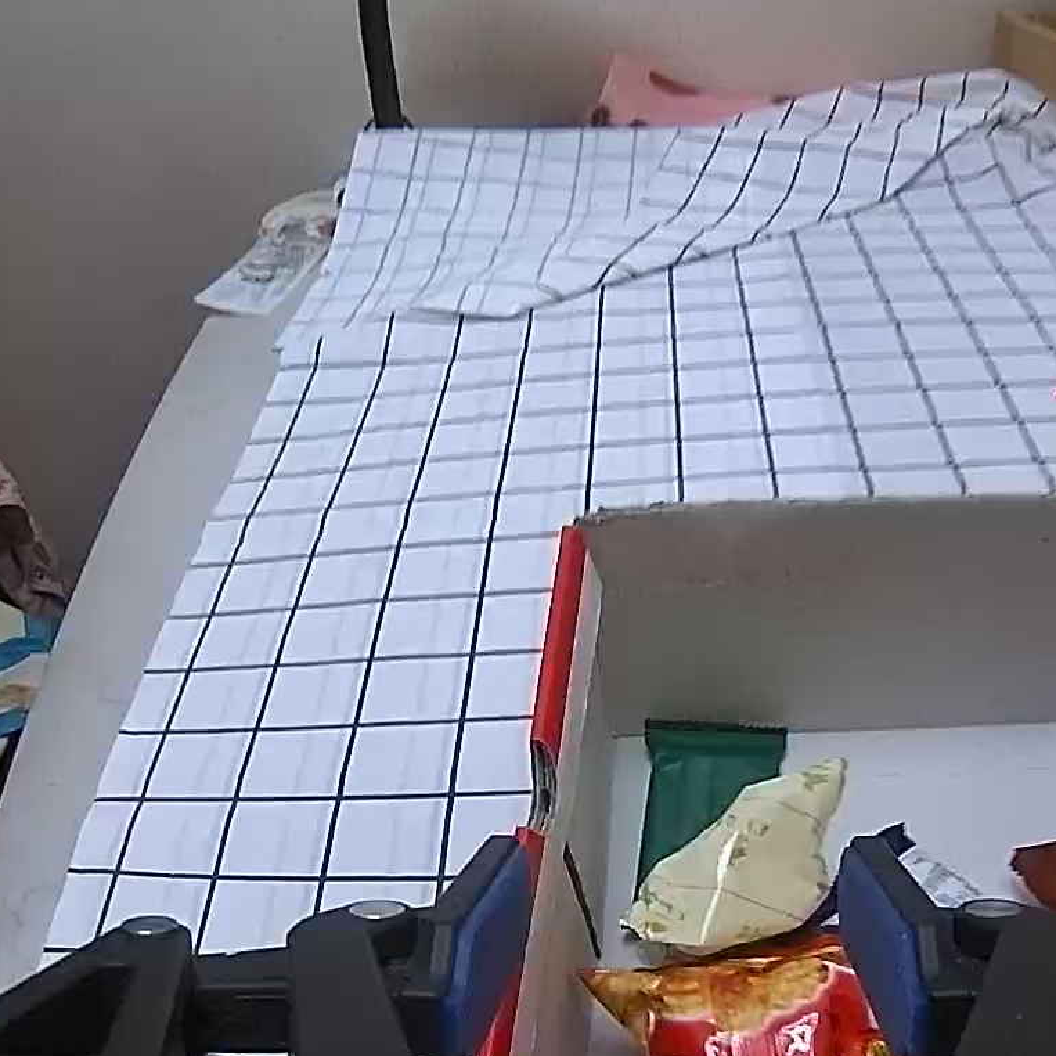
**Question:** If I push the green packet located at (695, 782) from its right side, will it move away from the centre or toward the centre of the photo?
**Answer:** Toward the centre

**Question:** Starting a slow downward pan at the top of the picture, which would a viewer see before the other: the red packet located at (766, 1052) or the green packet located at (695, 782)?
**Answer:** The green packet

